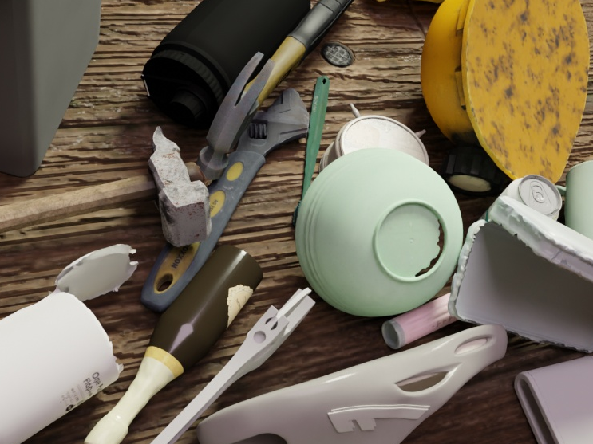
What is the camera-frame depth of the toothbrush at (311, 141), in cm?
71.7
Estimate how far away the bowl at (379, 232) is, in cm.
61.8
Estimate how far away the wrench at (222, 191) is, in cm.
65.4
